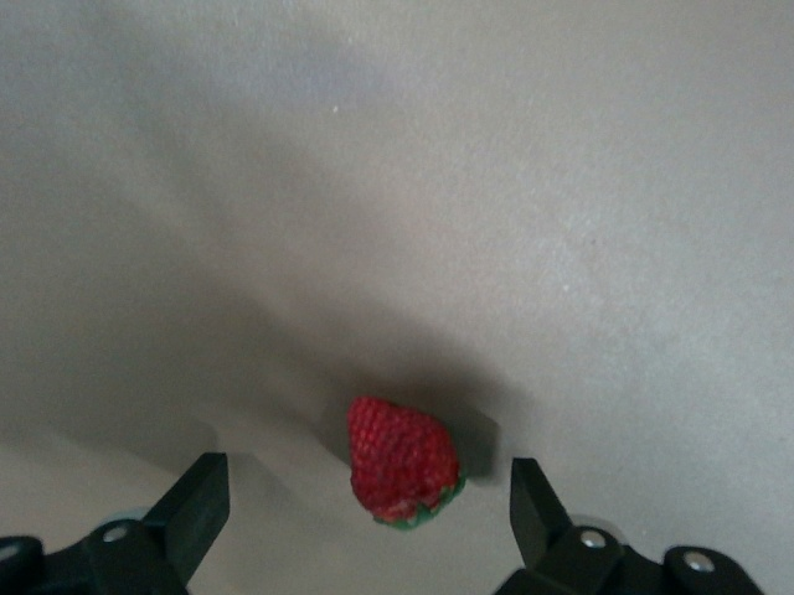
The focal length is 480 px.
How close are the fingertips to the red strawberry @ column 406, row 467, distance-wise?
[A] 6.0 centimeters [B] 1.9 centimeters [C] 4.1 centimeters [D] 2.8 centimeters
C
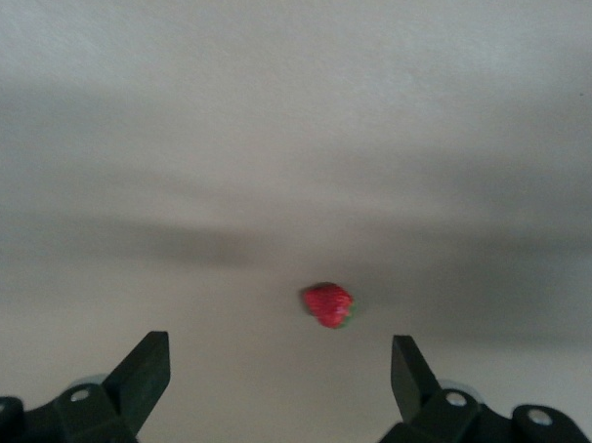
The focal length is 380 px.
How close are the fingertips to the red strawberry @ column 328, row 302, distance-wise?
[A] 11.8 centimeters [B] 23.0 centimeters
A
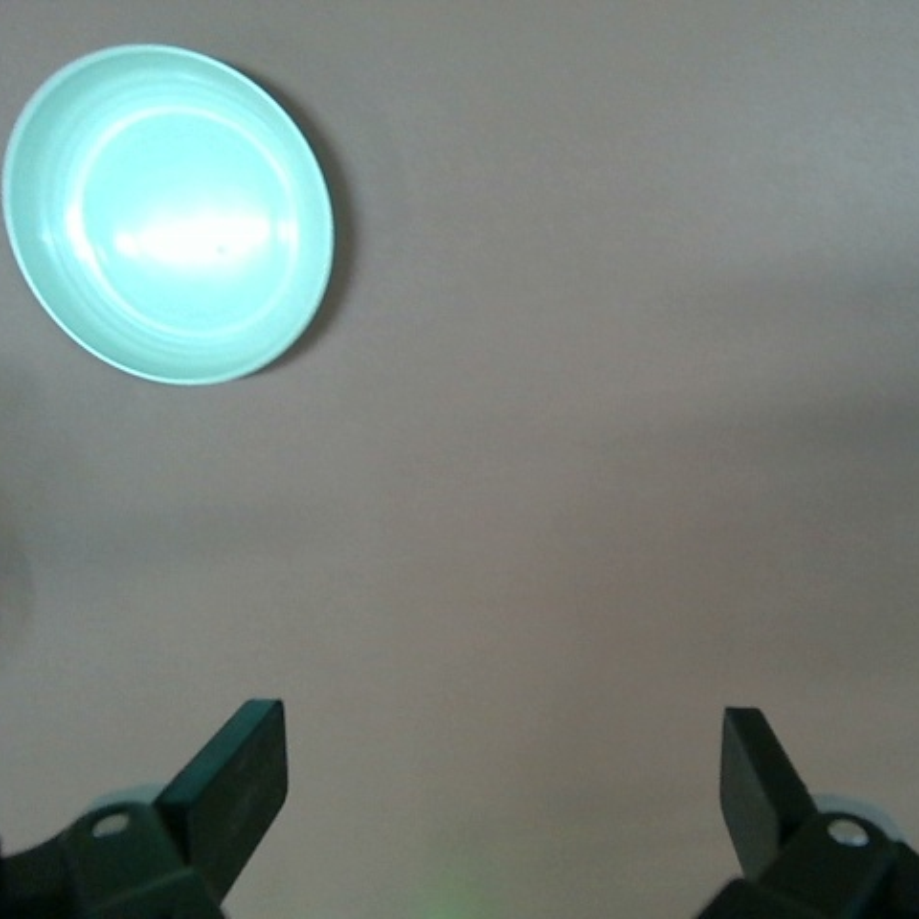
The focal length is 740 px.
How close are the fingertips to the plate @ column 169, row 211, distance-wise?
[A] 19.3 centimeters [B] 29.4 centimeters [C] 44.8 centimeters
C
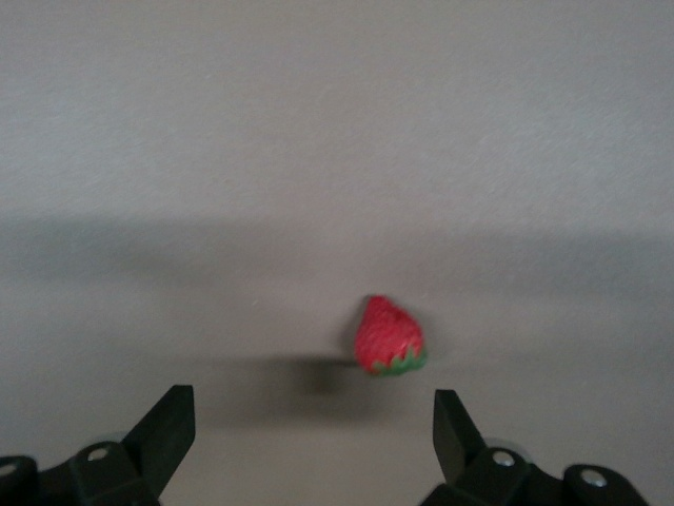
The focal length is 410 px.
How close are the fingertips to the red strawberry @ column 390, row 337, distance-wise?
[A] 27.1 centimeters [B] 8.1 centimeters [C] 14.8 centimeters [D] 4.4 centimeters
D
